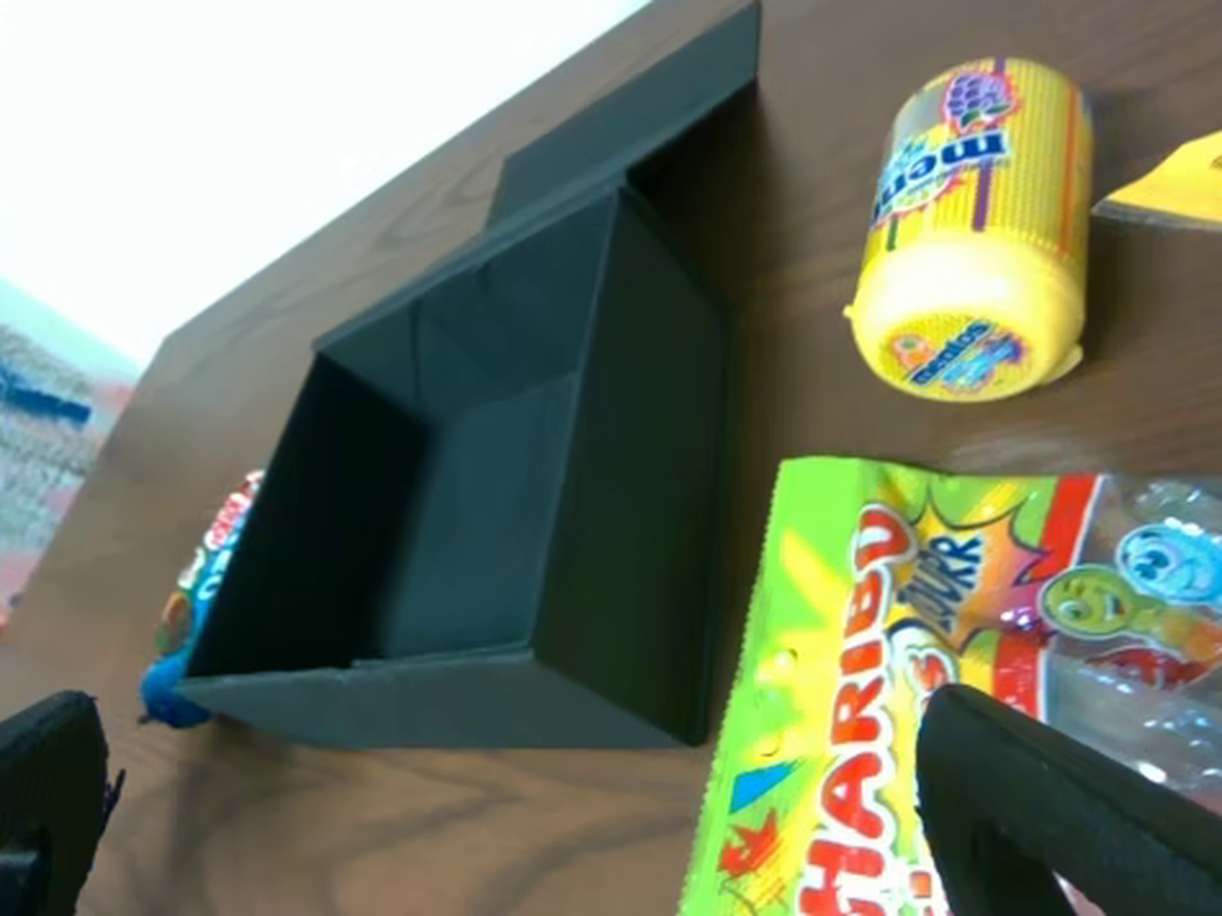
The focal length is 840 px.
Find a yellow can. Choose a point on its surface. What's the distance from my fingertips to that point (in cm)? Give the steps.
Where the fingertips would meet: pixel (497, 755), depth ≈ 9.5 cm
Yellow can: pixel (966, 312), depth ≈ 21.9 cm
Forward = object depth − fingertip depth = 21.9 − 9.5 = 12.4 cm
Right of the fingertips ≈ 12.4 cm
Down from the fingertips ≈ -7.1 cm
Distance = √(forward² + right² + down²) = √(12.4² + 12.4² + (-7.1)²) = 18.9 cm
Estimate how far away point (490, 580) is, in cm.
36.1
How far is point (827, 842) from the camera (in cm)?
20.2
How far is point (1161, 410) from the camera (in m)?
0.213
